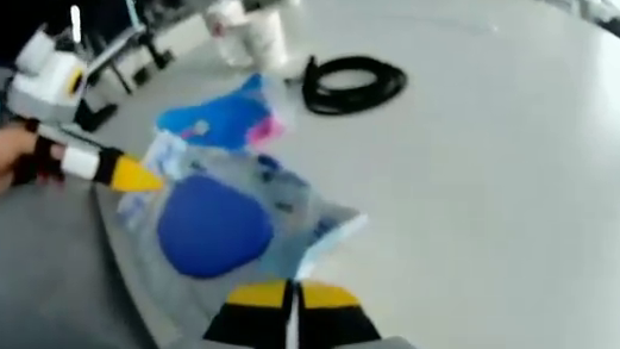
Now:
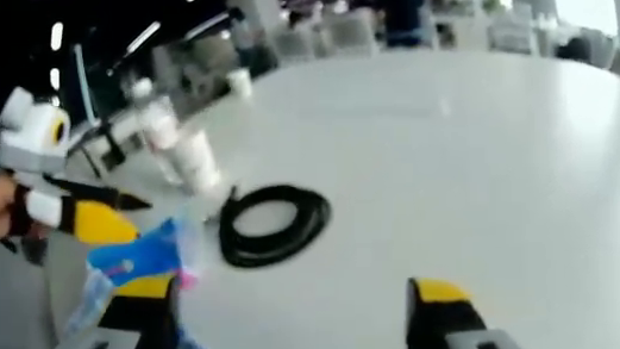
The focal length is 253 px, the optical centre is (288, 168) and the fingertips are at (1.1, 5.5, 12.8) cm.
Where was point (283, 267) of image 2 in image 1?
[371, 114]
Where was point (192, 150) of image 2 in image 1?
[265, 26]
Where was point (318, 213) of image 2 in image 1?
[396, 80]
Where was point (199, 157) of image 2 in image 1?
[273, 33]
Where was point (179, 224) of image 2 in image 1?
[263, 81]
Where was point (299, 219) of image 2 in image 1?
[379, 81]
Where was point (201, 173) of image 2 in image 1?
[274, 49]
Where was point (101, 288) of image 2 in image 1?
[173, 151]
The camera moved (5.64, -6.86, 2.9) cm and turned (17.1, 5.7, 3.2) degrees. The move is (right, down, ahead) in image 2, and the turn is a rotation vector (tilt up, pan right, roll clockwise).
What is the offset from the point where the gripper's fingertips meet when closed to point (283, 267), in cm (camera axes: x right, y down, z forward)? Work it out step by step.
Match in image 1: (371, 114)
Lens distortion: too large to triangulate
Estimated depth ≈ 20.0 cm
Right of the camera ≈ -0.4 cm
Down from the camera ≈ 8.3 cm
From the fingertips = (right, down, depth) - fingertips = (-0.4, 8.3, 20.0) - (1.1, 5.5, 12.8) = (-1.5, 2.8, 7.2) cm
Is that point where the fingertips would close? no
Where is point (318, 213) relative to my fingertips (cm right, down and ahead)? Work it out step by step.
Match in image 1: (396, 80)
Lens distortion: too large to triangulate
Estimated depth ≈ 23.3 cm
Right of the camera ≈ 2.8 cm
Down from the camera ≈ 4.3 cm
From the fingertips = (right, down, depth) - fingertips = (2.8, 4.3, 23.3) - (1.1, 5.5, 12.8) = (1.7, -1.2, 10.5) cm
Is that point where the fingertips would close? no
